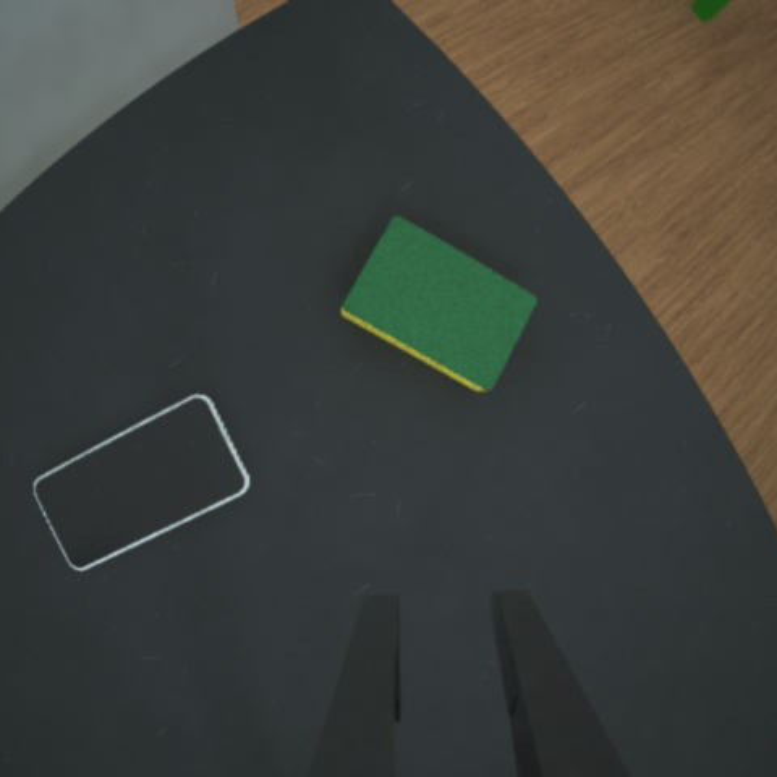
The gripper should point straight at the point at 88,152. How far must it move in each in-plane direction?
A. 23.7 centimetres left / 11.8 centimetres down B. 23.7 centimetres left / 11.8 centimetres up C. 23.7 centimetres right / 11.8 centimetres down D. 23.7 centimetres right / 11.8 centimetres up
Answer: B
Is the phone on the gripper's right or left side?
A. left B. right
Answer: A
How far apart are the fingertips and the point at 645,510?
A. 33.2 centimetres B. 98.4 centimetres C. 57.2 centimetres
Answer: A
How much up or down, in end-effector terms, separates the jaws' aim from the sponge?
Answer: 0.7 centimetres up
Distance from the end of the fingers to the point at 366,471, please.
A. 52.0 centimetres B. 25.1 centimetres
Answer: B
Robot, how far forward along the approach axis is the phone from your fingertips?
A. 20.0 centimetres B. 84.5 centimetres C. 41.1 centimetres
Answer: A
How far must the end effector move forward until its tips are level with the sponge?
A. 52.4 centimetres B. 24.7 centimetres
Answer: B
